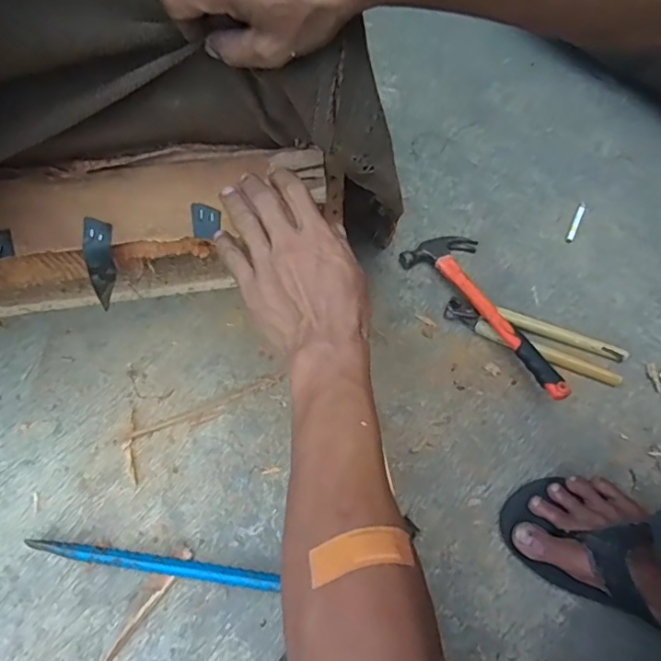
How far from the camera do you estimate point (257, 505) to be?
1.918ft

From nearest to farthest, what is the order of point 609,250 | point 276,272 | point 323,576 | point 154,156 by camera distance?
point 323,576
point 276,272
point 154,156
point 609,250

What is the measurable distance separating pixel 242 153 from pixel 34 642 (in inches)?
20.24

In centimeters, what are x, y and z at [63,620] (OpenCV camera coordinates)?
(-26.7, 28.9, 53.5)

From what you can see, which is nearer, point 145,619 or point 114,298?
point 145,619

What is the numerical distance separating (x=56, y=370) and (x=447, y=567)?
0.50 m

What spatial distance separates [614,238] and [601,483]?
35.5 centimetres

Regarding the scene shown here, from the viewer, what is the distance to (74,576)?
1.815 feet

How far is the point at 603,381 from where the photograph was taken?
64.3 centimetres

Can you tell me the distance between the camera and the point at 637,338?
0.68 metres

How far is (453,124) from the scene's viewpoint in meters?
0.82

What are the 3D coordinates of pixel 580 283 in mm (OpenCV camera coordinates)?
(331, -63, 710)

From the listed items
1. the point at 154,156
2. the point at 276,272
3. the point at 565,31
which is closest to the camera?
the point at 565,31

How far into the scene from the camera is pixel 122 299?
0.68 meters

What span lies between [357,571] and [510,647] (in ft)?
1.26

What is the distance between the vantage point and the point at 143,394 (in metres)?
0.64

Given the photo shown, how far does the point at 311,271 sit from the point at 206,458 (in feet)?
1.04

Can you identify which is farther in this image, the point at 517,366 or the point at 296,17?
the point at 517,366

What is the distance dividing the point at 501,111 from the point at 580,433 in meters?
0.51

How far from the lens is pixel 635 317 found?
27.25 inches

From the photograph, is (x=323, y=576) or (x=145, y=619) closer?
(x=323, y=576)

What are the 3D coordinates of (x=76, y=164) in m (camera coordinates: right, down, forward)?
(-0.220, -0.144, 0.466)

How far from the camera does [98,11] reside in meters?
0.36
